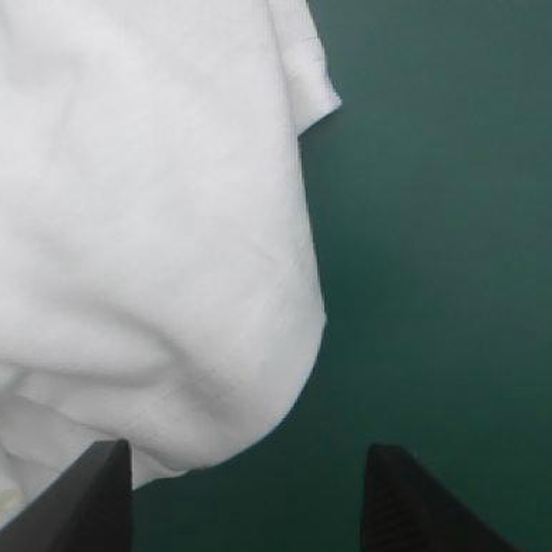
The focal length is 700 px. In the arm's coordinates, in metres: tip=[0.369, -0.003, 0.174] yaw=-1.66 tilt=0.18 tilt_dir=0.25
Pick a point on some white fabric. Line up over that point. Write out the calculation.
White fabric: at (49, 249)
Going straight down, the gripper lands at: (257, 392)
Gap right in the picture ≈ -0.054 m
Gap up in the picture ≈ 0.033 m
Picture right, in the arm's axes = (cos(yaw), sin(yaw)) = (cos(-1.66), sin(-1.66)) = (-0.089, -0.996)
Picture up, in the arm's axes = (-sin(yaw), cos(yaw)) = (0.996, -0.089)
Move = gap right * picture right + gap up * picture up = -0.054 * (-0.089, -0.996) + 0.033 * (0.996, -0.089) = (0.038, 0.051) m
Target = tip + move = (0.369, -0.003) + (0.038, 0.051) = (0.407, 0.048) m
Distance to move = sqrt(0.038^2 + 0.051^2) = 0.064 m
Lined up to begin with (within 0.02 m)? 0.064 >= 0.02, so no
